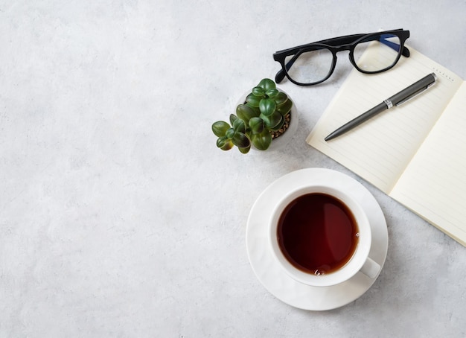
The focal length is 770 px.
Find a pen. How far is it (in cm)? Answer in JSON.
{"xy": [387, 104], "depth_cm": 80.3}
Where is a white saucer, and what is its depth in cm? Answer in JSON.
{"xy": [277, 272], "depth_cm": 79.1}
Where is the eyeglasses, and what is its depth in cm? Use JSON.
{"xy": [327, 50], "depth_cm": 82.4}
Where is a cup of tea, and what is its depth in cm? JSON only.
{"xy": [321, 236], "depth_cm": 77.7}
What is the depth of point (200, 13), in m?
0.836
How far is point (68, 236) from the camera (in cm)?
83.3
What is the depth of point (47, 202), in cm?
83.8
